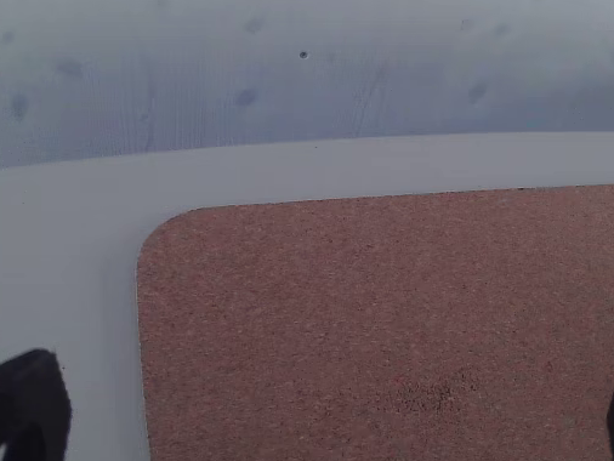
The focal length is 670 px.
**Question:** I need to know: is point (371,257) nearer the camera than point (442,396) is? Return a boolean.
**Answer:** False

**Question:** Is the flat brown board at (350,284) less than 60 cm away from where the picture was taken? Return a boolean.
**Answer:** True

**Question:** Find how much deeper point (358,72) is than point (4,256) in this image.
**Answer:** Approx. 39 cm.

